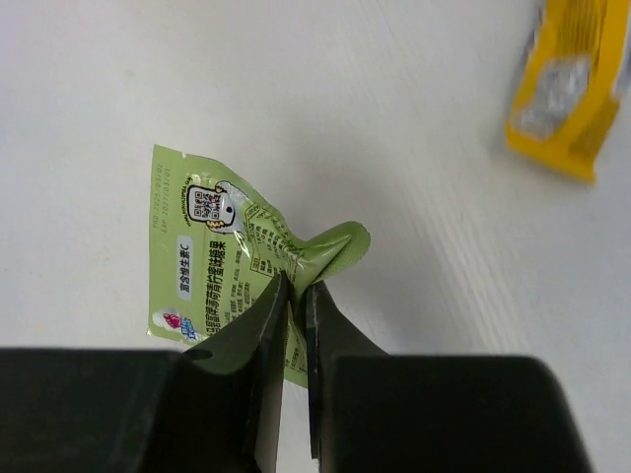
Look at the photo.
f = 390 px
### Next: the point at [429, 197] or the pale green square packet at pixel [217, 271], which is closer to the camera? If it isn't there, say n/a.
pale green square packet at pixel [217, 271]

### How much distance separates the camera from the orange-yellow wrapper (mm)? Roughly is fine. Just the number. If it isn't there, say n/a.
186

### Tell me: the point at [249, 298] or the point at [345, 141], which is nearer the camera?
point at [249, 298]

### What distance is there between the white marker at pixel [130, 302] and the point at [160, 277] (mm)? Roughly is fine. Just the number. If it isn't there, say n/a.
n/a

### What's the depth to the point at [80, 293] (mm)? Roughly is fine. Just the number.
293

